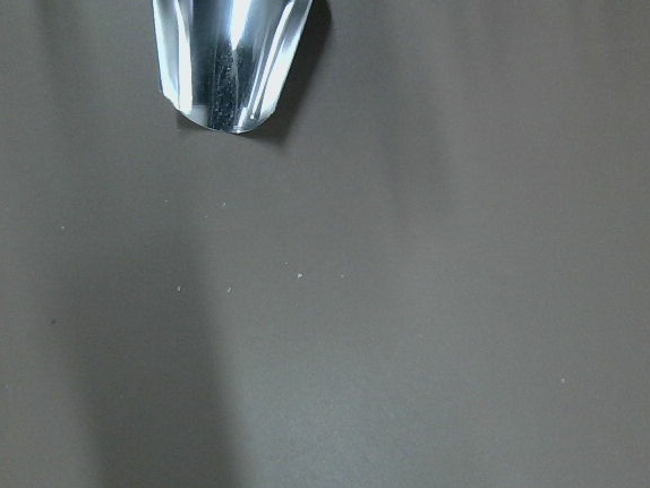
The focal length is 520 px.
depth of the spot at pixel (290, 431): 33.8 cm
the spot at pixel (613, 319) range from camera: 34.2 cm
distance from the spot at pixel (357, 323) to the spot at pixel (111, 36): 23.8 cm
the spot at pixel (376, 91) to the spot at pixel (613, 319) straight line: 21.4 cm
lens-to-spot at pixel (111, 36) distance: 32.8 cm
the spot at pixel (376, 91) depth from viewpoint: 33.3 cm
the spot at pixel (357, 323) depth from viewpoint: 33.7 cm
